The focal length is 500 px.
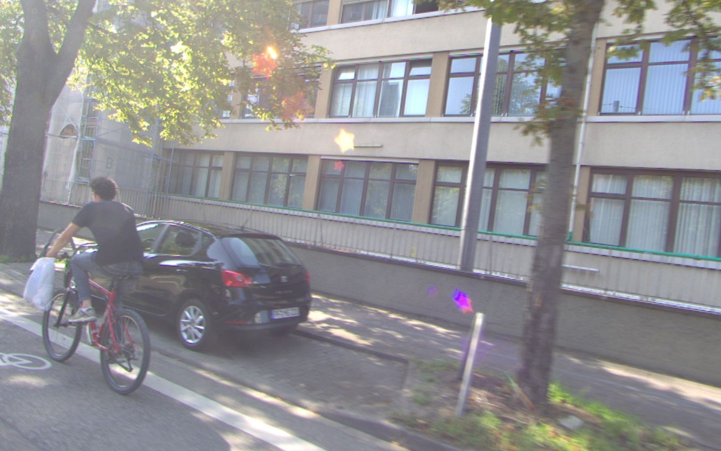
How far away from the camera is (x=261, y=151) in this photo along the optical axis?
25.0 metres

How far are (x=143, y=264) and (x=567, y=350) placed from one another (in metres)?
6.46

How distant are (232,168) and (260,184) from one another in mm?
1917

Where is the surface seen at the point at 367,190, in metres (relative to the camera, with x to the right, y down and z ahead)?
(0.29, -1.46, 21.67)

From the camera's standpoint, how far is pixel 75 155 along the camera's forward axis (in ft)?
84.5

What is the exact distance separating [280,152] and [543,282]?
68.7ft

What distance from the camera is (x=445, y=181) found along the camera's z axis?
64.9 feet

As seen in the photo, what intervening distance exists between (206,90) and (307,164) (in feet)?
33.5

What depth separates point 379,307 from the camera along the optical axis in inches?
388

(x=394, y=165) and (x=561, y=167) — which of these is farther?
(x=394, y=165)

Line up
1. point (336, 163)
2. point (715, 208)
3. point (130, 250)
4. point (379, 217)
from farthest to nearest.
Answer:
point (336, 163)
point (379, 217)
point (715, 208)
point (130, 250)

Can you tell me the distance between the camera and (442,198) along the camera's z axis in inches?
779

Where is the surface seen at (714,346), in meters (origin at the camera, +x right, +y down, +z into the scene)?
(5.01, 1.64, 6.76)

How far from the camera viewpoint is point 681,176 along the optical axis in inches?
588

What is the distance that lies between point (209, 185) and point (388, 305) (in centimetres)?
2029

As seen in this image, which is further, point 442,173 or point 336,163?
point 336,163

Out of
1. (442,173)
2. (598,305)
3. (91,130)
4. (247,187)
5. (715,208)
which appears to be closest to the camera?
(598,305)

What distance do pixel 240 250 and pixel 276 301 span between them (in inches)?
28.5

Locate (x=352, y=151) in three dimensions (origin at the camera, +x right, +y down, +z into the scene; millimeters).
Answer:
(-324, -3096, 21752)

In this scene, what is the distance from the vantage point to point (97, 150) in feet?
89.5

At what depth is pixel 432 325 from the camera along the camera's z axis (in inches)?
341

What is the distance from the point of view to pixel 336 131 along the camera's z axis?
22.4 metres

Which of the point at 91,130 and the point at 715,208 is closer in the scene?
the point at 715,208
